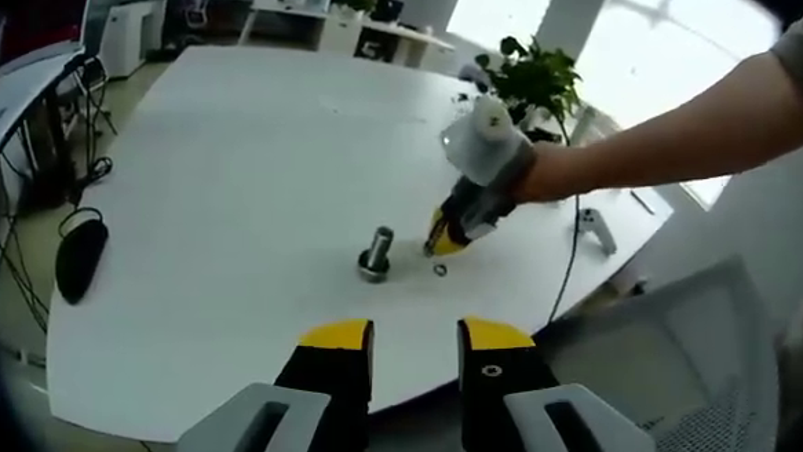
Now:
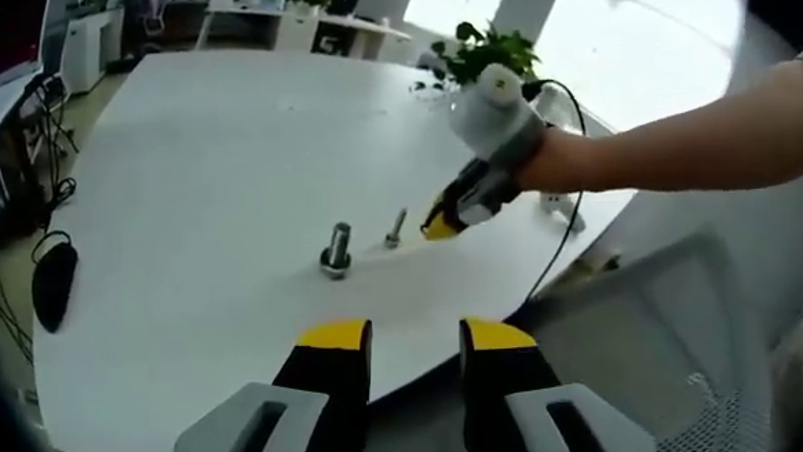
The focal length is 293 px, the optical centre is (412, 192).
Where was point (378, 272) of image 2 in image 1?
[414, 278]
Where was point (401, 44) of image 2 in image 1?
[443, 54]
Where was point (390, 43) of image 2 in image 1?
[432, 52]
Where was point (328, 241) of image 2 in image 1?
[369, 244]
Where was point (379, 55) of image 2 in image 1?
[421, 64]
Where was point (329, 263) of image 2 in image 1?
[368, 266]
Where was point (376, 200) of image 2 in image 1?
[414, 207]
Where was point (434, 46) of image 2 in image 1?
[478, 58]
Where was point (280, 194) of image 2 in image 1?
[318, 194]
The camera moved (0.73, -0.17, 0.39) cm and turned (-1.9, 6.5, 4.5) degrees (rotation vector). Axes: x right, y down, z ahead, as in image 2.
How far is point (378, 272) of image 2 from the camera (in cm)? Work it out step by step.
Same point in image 1: (414, 278)
Lens distortion: small
Without the rotation = (414, 278) rotated by (1.9, -6.5, -4.5) degrees = (387, 269)
Disparity in x = 387 − 378 = 9 px, too small to triangulate
Depth by eye ≈ 34.2 cm
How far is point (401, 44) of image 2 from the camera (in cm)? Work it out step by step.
Same point in image 1: (443, 54)
Lens distortion: too large to triangulate
Depth by eye ≈ 335.5 cm
